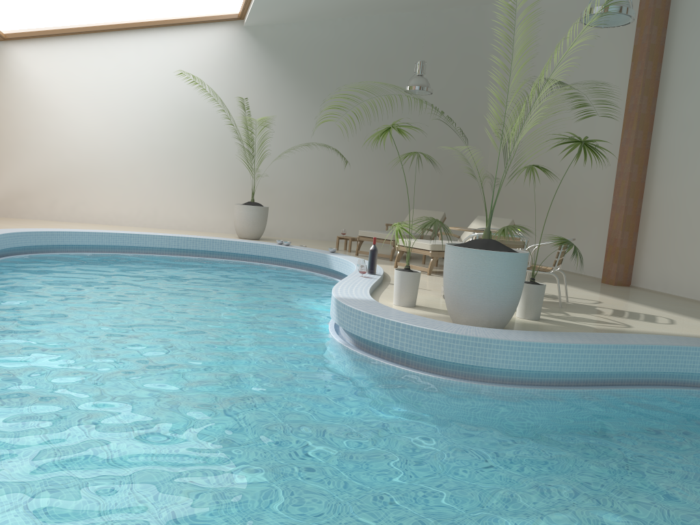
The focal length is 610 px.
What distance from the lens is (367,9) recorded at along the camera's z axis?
12162 millimetres

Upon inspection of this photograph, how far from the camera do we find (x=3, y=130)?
36.6 ft

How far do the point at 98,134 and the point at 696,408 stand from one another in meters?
10.9

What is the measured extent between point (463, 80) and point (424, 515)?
12.4m

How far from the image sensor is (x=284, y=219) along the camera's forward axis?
12.7 metres

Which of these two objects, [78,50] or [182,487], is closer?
[182,487]

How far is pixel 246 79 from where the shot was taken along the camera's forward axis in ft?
40.0

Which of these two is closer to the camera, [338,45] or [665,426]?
[665,426]

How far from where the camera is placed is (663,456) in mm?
3179

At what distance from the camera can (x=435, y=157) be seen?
13472 millimetres

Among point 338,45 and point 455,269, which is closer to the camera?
point 455,269

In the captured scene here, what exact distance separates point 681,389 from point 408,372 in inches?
82.6

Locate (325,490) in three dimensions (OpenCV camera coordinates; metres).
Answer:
(-0.10, 0.93, 2.47)

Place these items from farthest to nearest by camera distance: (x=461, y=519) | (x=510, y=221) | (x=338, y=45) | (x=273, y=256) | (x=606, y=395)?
(x=338, y=45) → (x=273, y=256) → (x=510, y=221) → (x=606, y=395) → (x=461, y=519)

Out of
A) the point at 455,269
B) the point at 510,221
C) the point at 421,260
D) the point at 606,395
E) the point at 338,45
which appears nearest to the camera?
the point at 606,395

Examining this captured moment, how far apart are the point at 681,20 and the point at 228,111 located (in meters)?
8.00

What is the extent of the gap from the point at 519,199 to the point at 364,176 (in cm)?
329

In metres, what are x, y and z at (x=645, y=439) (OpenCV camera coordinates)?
(1.67, 1.00, 3.42)

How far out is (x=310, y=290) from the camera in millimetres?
7690

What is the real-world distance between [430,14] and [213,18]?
15.1ft

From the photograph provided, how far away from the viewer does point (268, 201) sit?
12605mm

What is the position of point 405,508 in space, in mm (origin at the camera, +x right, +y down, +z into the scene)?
(219, 970, 2385)

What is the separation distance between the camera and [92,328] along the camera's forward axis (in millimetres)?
4744
